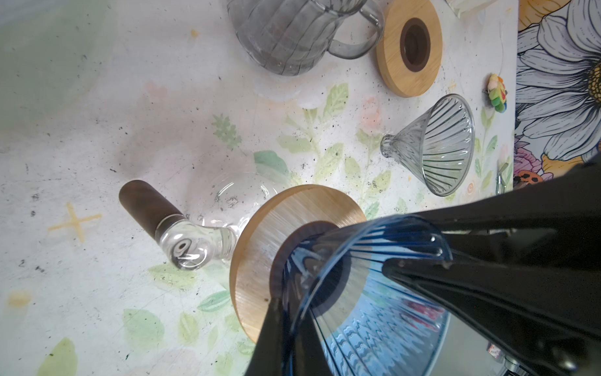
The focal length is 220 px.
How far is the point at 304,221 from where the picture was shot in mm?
128

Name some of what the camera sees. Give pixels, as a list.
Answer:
- glass carafe [233, 194]

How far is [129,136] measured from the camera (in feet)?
0.581

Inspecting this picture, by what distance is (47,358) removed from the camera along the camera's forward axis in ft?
0.561

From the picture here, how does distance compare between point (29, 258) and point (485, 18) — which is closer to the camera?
point (29, 258)

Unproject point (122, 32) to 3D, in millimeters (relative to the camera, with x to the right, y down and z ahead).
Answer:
(-142, -116, 165)

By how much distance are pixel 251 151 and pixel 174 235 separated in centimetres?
13.4

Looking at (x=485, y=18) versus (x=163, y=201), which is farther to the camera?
(x=485, y=18)

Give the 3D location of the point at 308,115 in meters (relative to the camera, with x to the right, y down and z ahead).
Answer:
(0.008, -0.081, 0.260)

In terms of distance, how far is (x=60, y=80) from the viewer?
0.497 feet

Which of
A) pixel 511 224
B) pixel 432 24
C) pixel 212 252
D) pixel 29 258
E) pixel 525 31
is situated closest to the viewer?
pixel 511 224

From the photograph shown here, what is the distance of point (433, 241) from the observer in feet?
0.366

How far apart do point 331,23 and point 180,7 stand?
131mm

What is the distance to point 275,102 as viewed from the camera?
0.237 meters

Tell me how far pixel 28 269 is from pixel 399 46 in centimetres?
42.1

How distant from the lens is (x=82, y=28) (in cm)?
15.3

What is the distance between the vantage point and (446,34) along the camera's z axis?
36.9cm

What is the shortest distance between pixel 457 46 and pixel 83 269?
0.576 meters
